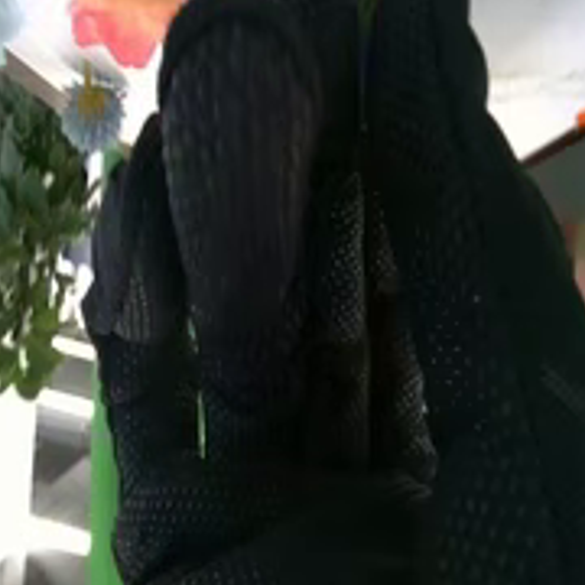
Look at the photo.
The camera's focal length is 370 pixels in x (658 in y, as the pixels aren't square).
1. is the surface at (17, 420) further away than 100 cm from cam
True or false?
True
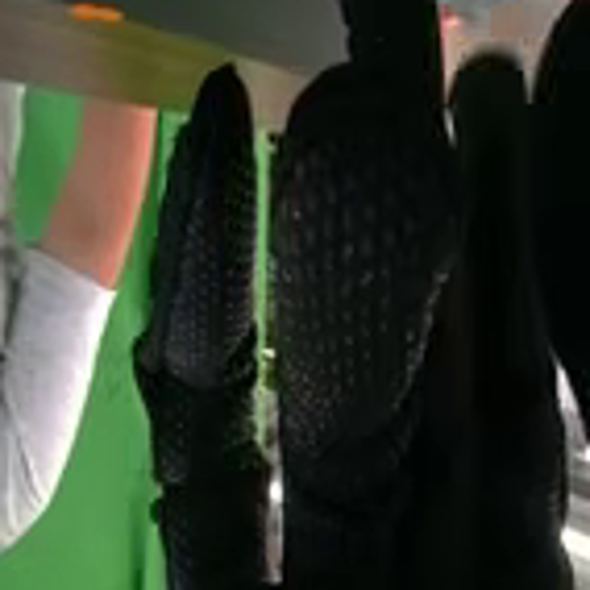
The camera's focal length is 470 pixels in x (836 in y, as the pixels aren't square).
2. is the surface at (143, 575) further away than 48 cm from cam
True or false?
True
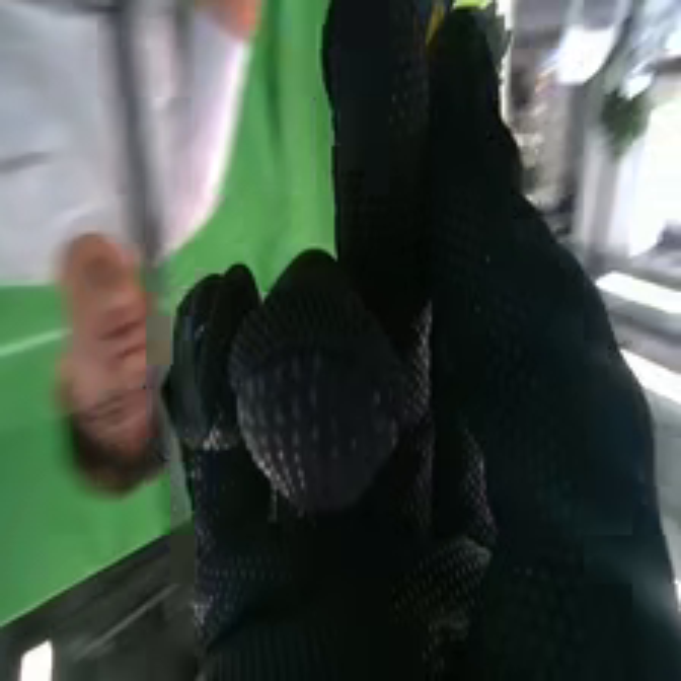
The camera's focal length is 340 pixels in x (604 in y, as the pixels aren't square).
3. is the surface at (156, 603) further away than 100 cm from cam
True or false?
True
